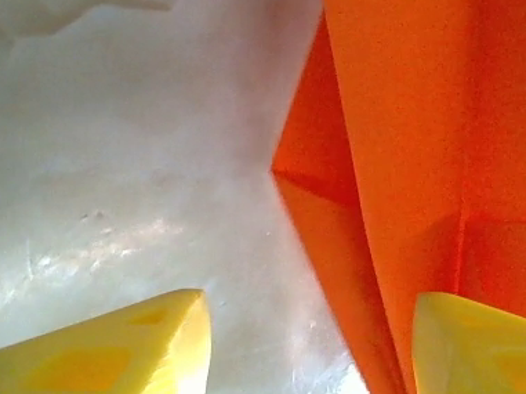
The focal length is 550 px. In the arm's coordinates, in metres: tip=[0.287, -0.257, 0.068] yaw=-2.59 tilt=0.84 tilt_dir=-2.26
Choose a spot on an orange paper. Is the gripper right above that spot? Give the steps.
Orange paper: pixel (452, 143)
Going straight down, the gripper lands at: (147, 227)
Error right in the image ≈ 0.070 m
Error up in the image ≈ 0.016 m
Image right, in the arm's axes = (cos(yaw), sin(yaw)) = (cos(-2.59), sin(-2.59)) = (-0.852, -0.524)
Image up, in the arm's axes = (-sin(yaw), cos(yaw)) = (0.524, -0.852)
Move = error right × image right + error up × image up = 0.070 × (-0.852, -0.524) + 0.016 × (0.524, -0.852) = (-0.051, -0.050) m
New position = tip + move = (0.287, -0.257) + (-0.051, -0.050) = (0.236, -0.307) m
Distance to move = √((-0.051)² + (-0.050)²) = 0.071 m
Lined up (within 0.02 m)? 0.071 ≥ 0.02, so no
